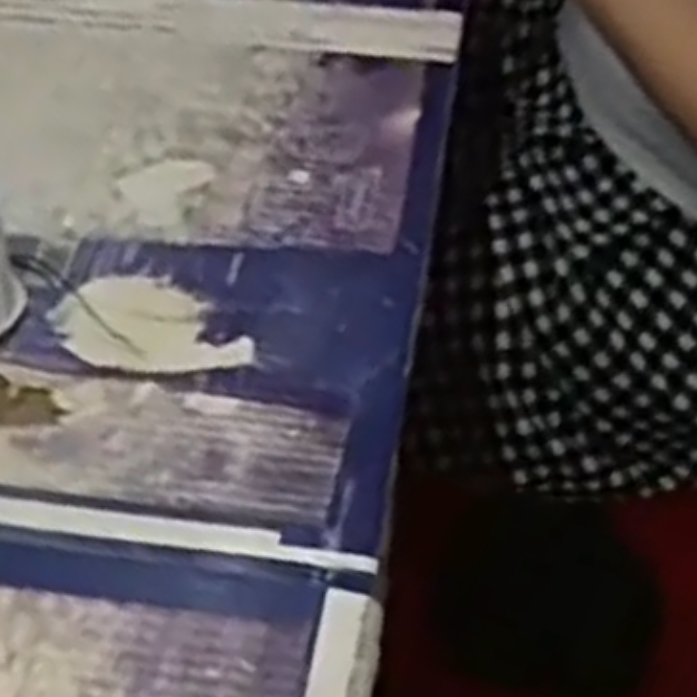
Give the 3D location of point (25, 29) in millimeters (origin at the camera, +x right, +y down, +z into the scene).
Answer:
(-178, -175, 768)

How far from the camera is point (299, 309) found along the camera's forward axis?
0.598 meters

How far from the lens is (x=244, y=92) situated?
0.717 meters

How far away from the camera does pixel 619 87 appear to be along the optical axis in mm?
817

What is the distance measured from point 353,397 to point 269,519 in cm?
7.2

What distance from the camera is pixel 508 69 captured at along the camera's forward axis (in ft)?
3.128

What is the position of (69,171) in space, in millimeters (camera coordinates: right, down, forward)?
(-135, -85, 667)

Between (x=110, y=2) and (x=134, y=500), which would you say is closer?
(x=134, y=500)

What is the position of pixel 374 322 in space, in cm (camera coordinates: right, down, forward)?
(1.1, -1.1, 59.3)

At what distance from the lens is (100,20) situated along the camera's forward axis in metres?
0.770

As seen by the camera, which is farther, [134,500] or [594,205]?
[594,205]

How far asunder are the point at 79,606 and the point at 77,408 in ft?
0.315

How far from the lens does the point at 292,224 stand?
0.645 m

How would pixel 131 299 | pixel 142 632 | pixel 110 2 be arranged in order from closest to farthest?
pixel 142 632
pixel 131 299
pixel 110 2

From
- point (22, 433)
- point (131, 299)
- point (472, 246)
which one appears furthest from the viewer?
point (472, 246)

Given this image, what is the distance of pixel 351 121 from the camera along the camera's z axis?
70.0 cm

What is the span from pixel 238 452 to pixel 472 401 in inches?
12.66

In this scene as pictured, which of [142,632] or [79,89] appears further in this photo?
[79,89]

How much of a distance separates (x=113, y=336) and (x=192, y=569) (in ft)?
0.426

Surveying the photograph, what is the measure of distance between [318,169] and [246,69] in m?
0.092

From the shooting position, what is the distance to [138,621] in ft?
1.575

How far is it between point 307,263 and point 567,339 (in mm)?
241

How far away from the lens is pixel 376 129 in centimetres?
69.2
